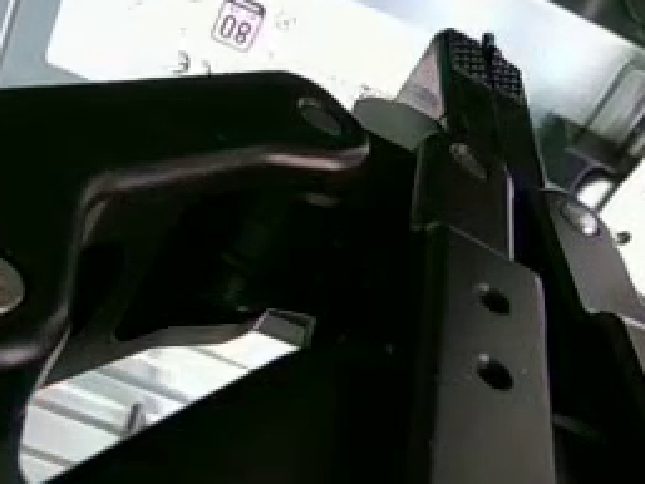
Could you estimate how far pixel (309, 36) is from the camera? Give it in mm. 208mm
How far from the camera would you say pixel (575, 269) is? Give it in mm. 113mm
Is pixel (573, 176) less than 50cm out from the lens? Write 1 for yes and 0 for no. 1
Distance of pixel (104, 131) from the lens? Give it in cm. 9.5cm
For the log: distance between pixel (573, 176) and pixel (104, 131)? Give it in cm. 13.5cm
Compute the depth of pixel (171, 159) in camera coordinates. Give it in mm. 96mm
